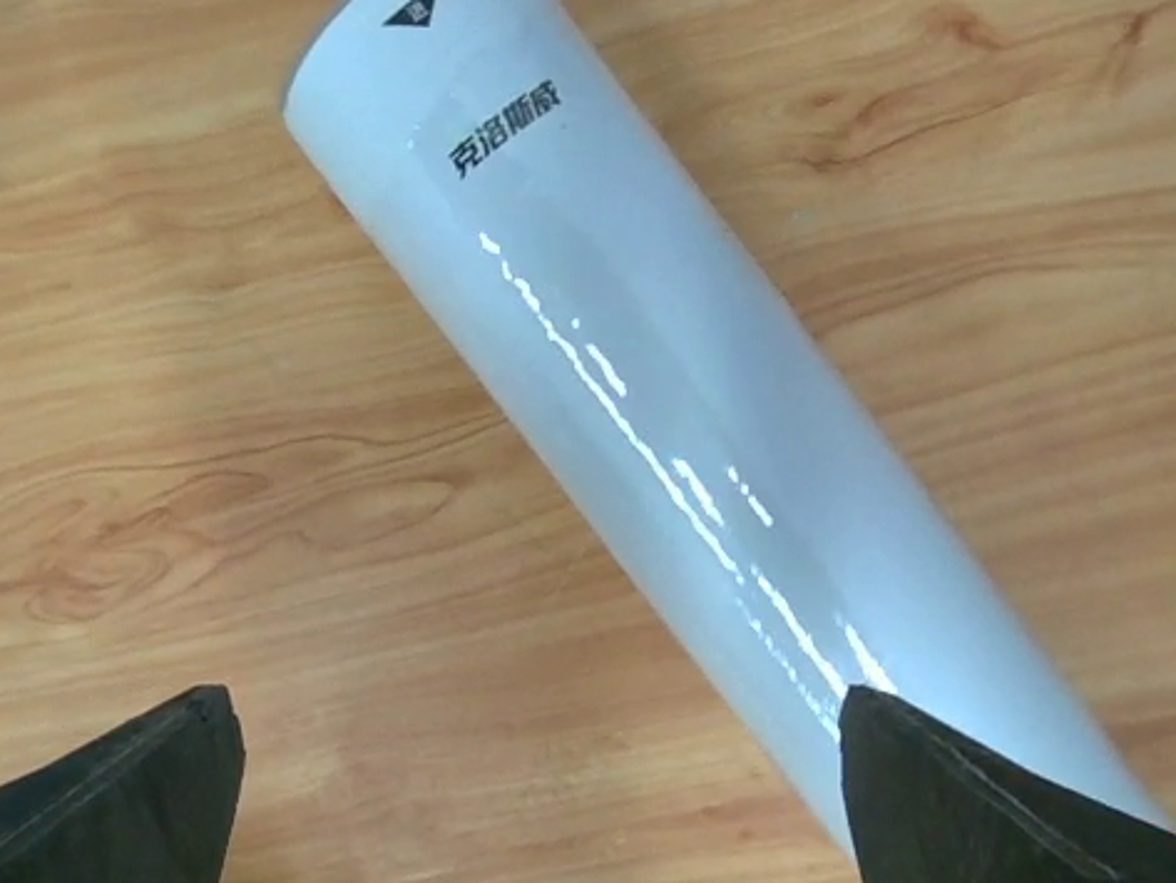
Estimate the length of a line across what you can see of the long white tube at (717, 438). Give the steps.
Real size ≈ 6.1 cm
Edge pixels: (598, 529), (824, 358)
Apparent size = √((824 - 598)² + (529 - 358)²) = 283 px
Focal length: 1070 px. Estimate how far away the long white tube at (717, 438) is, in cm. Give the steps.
Depth = focal length × real size / apparent size = 1070 × 6.1 / 283 = 23.1 cm
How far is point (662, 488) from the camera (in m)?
0.225
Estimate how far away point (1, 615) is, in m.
0.309
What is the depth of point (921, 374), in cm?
27.2
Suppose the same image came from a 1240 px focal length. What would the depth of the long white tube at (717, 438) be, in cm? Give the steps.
Depth = focal length × real size / apparent size = 1240 × 6.1 / 283 = 26.7 cm
